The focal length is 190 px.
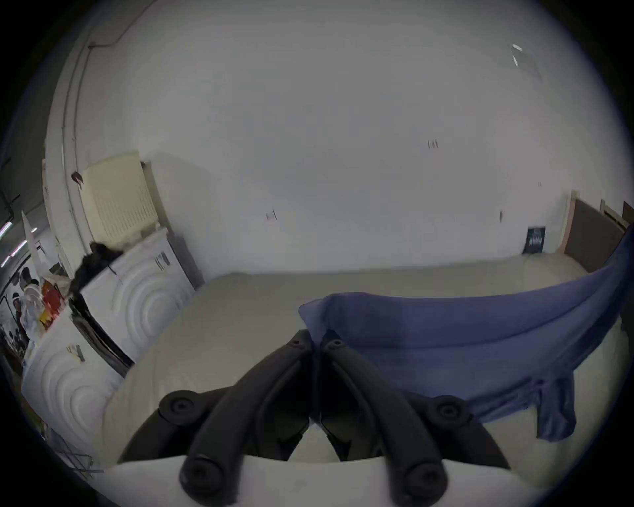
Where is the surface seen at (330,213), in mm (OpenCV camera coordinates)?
(49, -157, 695)

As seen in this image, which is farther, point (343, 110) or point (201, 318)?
point (201, 318)

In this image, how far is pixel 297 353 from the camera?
0.271 ft

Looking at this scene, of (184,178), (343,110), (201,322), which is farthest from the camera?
(184,178)

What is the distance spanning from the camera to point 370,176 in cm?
59.7

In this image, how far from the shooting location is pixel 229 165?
671 mm

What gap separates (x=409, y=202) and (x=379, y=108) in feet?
1.136

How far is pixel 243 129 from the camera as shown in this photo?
586 millimetres

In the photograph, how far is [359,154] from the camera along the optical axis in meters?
0.568

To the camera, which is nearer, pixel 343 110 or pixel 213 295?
pixel 343 110

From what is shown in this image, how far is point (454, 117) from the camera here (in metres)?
0.413

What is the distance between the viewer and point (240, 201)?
0.744 m

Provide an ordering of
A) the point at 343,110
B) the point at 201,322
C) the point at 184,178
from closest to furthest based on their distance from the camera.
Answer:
the point at 343,110 → the point at 201,322 → the point at 184,178

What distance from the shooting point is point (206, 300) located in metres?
0.741

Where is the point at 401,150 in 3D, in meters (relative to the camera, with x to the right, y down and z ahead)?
(0.282, -0.353, 0.528)

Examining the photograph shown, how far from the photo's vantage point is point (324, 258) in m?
0.798

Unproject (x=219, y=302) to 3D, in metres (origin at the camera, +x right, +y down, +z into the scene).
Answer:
(-0.419, 0.204, 0.715)

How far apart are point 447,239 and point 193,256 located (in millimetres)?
1320

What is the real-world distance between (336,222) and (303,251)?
19.3 centimetres

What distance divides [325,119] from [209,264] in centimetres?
94.7

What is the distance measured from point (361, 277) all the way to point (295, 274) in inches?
11.49

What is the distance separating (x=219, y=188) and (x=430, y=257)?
37.77 inches

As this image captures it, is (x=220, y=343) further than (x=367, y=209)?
No
